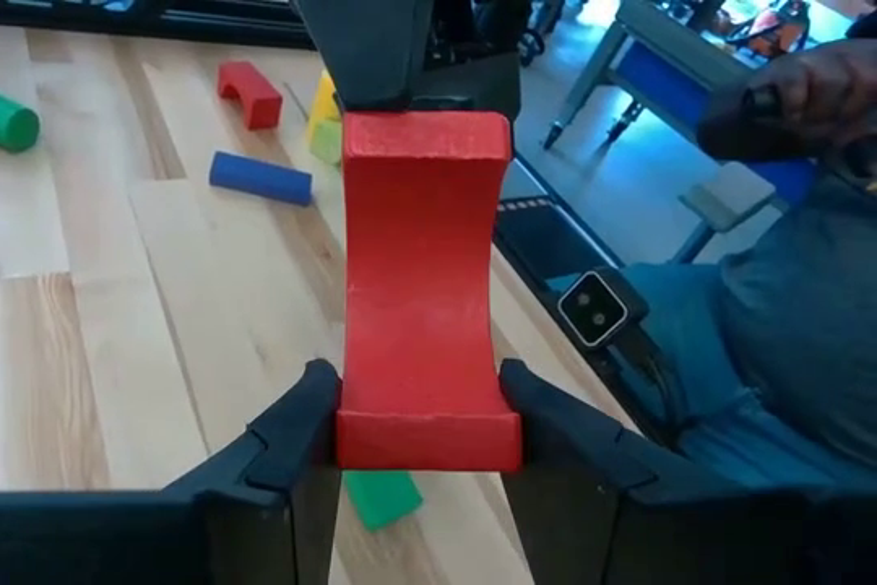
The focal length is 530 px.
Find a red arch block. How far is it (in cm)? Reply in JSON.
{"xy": [427, 420], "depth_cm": 8.2}
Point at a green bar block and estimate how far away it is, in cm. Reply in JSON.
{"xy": [8, 122], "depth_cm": 33.5}
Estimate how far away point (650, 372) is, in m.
0.360
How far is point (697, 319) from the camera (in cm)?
78.7
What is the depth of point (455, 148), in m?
0.092
